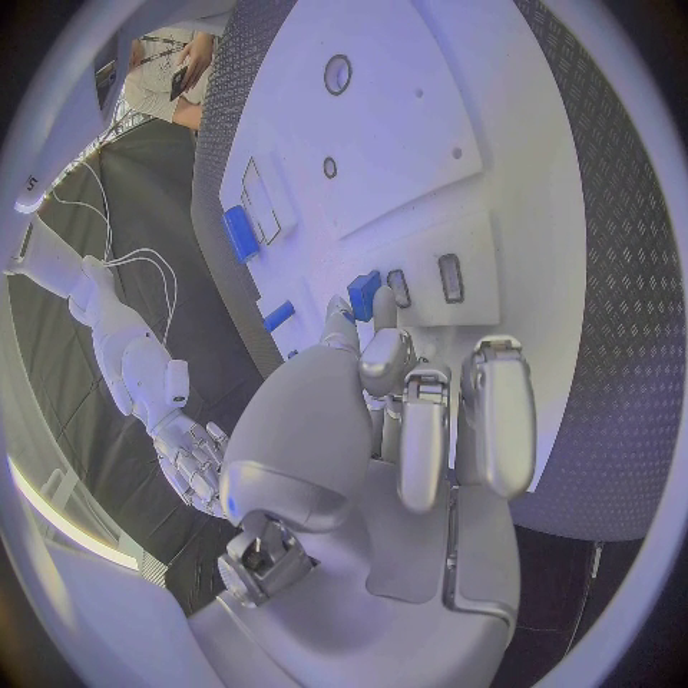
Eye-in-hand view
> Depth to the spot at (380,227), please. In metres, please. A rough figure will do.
0.12
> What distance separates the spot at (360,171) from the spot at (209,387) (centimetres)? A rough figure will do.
115
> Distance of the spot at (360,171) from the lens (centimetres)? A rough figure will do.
11
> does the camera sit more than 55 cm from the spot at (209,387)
yes
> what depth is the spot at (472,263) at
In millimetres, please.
91
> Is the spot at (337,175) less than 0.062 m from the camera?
no
